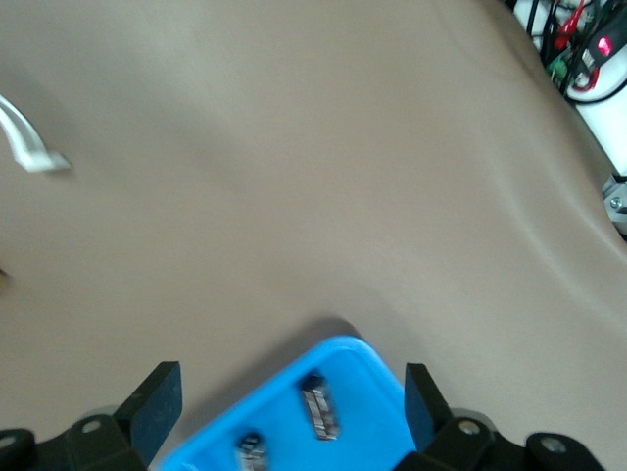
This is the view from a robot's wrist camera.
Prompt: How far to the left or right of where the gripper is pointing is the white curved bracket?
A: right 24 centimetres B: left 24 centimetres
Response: B

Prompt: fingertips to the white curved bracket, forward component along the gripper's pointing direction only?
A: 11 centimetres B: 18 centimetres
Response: B

